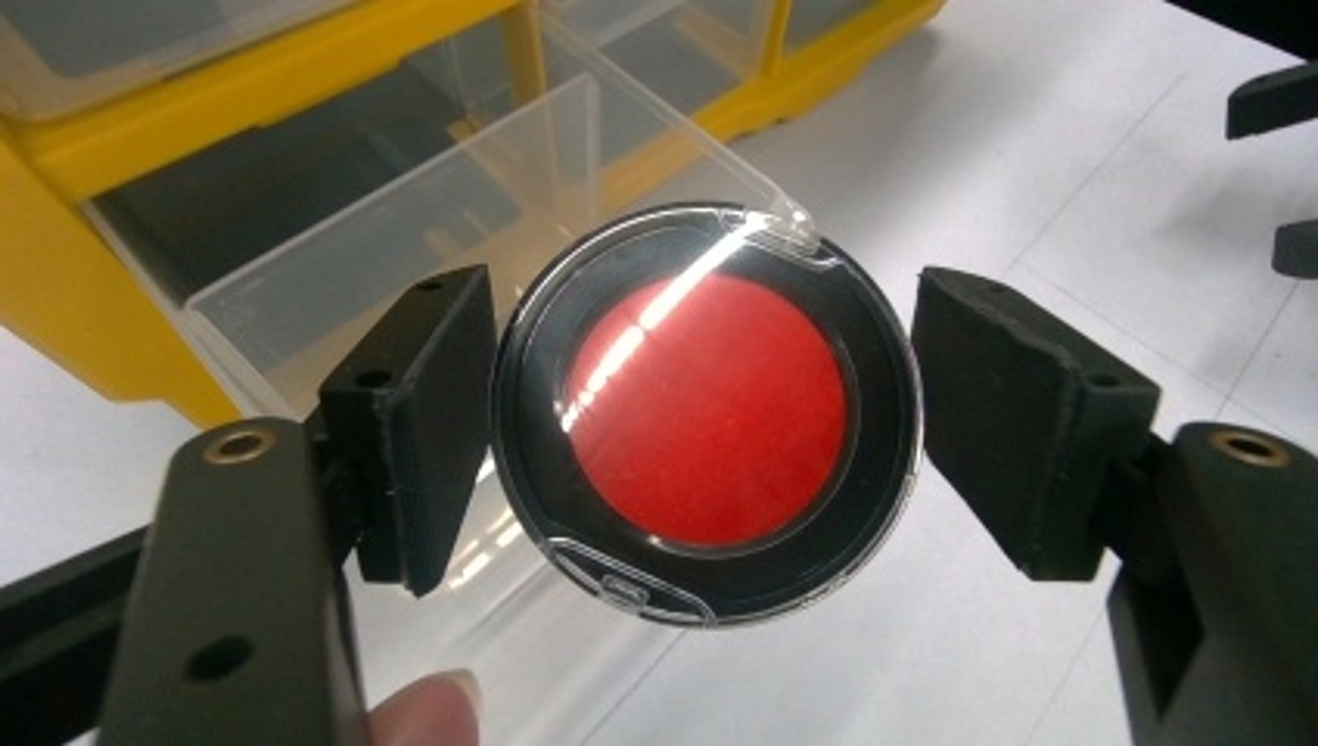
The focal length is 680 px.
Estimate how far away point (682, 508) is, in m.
0.087
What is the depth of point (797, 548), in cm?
8.5
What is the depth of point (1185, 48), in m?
0.377
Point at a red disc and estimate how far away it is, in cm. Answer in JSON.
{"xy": [700, 411], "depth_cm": 8.9}
